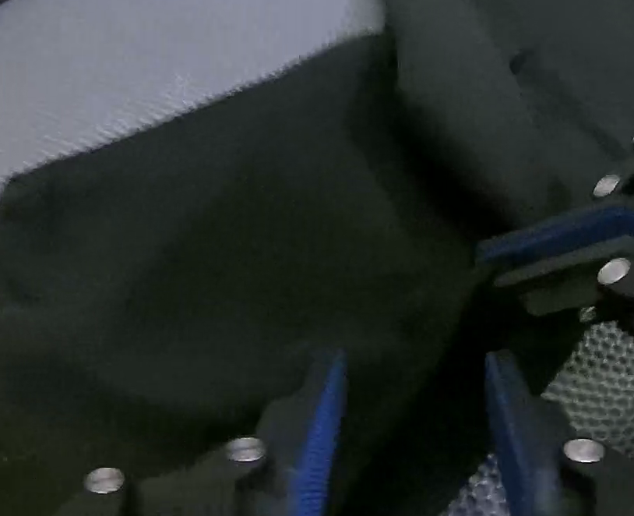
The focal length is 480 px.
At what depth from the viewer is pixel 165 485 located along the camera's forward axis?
78 mm

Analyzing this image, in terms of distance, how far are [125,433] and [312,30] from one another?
0.26 meters

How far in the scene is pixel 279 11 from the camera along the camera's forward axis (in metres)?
0.30

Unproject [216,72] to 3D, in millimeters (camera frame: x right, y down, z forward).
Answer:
(-64, -109, 269)

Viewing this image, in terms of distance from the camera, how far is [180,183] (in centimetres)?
21.5

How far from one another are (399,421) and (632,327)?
0.09 m

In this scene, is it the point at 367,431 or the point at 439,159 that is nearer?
the point at 367,431

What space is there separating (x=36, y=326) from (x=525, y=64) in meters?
0.30

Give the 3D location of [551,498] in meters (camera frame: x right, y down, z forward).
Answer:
(0.037, 0.041, 0.066)

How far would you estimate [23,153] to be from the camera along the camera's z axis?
0.24 m

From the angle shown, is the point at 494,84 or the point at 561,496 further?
the point at 494,84

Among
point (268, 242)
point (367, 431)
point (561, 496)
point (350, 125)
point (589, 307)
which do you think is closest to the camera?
point (561, 496)

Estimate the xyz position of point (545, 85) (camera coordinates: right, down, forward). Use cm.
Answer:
(13.6, -10.6, 25.4)

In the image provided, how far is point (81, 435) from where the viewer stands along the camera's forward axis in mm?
153

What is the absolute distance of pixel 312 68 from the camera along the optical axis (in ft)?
0.84

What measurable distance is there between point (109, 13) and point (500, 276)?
343 millimetres

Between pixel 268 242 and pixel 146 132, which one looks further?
pixel 146 132

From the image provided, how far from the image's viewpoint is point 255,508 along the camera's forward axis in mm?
72

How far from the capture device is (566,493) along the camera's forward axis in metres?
0.07

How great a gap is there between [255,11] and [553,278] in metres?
0.28

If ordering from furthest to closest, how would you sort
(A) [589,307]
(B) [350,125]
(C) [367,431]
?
(B) [350,125]
(C) [367,431]
(A) [589,307]

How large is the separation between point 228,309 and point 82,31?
0.870 feet

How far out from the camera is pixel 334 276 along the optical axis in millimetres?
189
